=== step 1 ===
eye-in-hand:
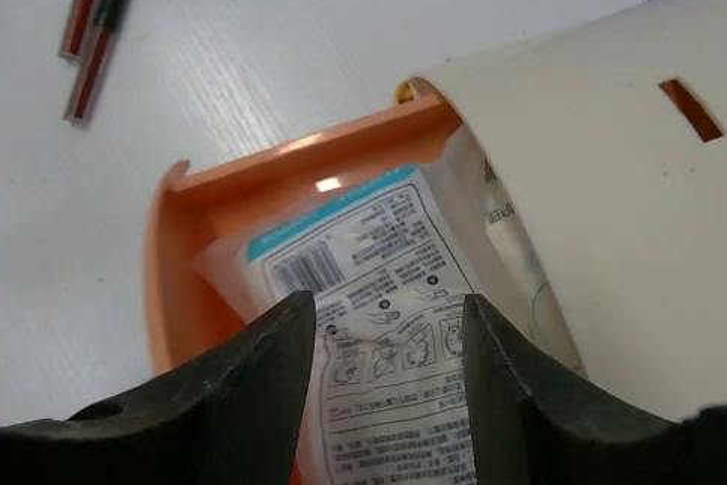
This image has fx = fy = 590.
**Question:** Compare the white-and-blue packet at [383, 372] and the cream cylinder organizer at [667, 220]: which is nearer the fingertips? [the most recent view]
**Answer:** The white-and-blue packet.

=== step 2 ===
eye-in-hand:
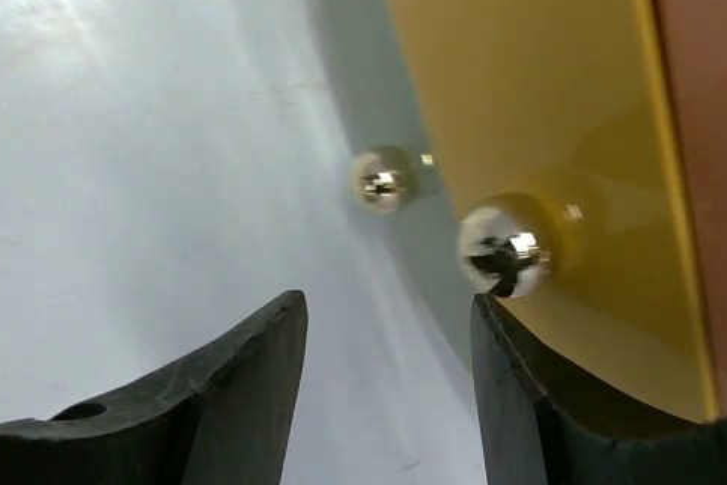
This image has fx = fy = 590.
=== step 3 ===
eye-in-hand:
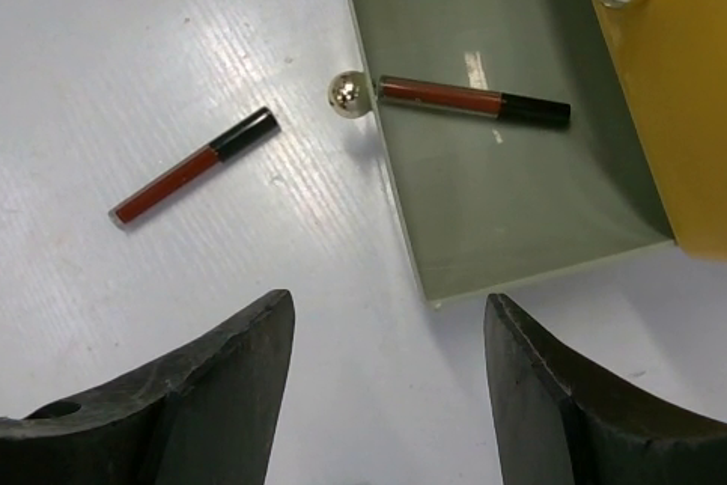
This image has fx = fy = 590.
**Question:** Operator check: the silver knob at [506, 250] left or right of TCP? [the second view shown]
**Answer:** Right.

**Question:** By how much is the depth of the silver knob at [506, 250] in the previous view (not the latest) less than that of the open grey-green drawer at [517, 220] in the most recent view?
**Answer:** 19.6 cm.

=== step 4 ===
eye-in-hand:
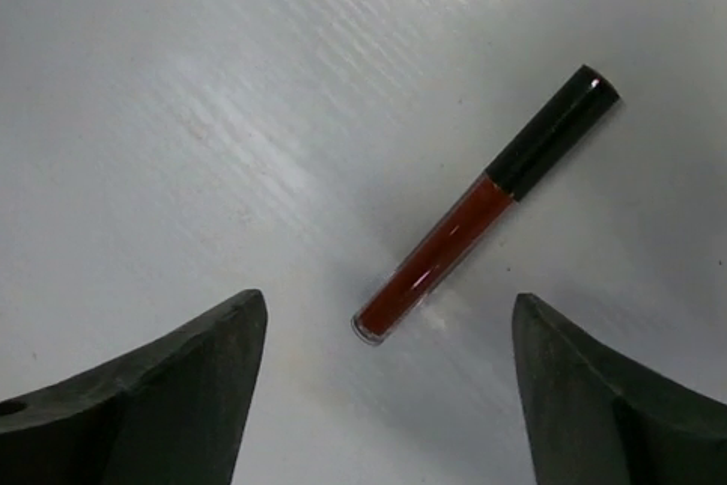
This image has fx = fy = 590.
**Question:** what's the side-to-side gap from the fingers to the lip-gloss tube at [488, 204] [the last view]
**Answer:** 2.8 cm to the right.

